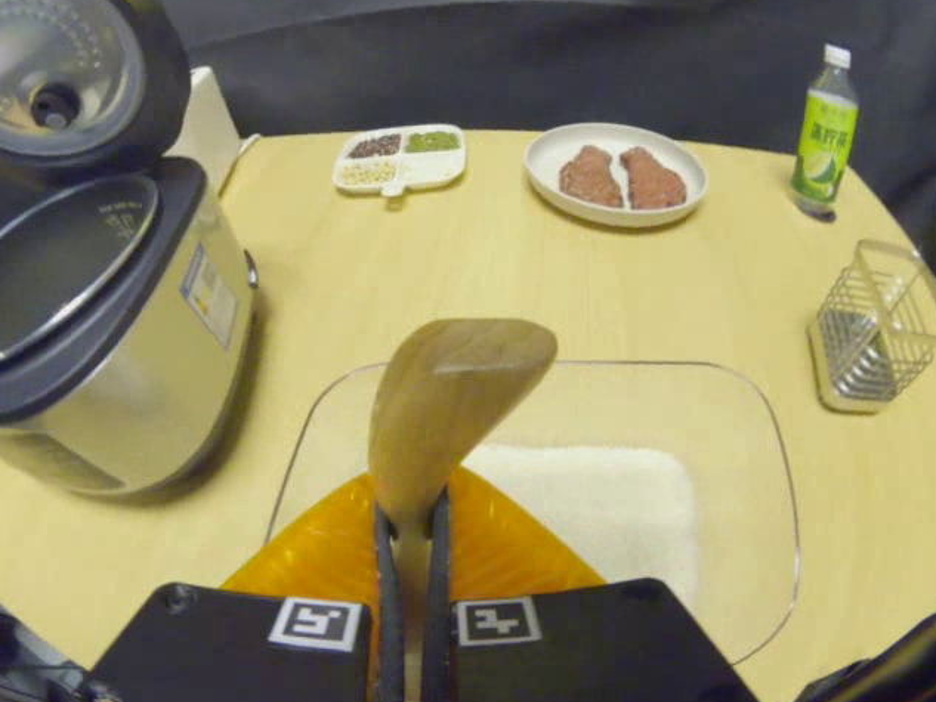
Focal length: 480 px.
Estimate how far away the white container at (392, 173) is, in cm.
58.5
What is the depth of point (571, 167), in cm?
49.5
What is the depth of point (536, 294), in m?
0.37
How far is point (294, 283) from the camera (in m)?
0.43
